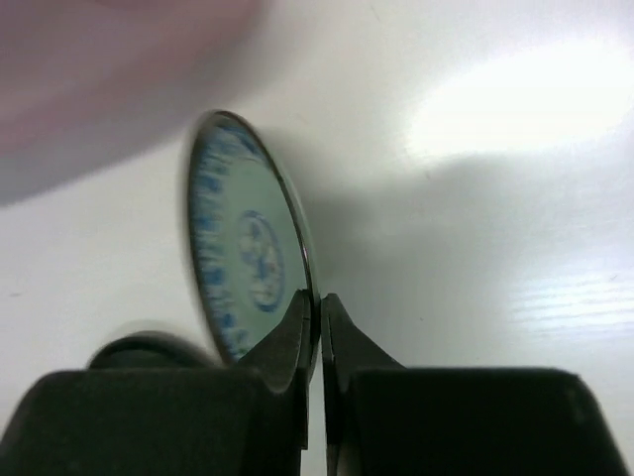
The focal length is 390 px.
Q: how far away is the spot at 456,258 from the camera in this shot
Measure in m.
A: Close to 0.202 m.
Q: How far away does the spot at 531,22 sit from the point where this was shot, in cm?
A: It's 17.0 cm away.
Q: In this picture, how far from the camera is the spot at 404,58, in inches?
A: Depth: 7.5 in.
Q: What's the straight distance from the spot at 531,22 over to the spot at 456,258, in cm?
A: 11.3 cm or so.
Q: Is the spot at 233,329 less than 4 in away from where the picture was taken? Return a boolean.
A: False
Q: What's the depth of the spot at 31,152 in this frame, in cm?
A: Somewhere near 28.6 cm.
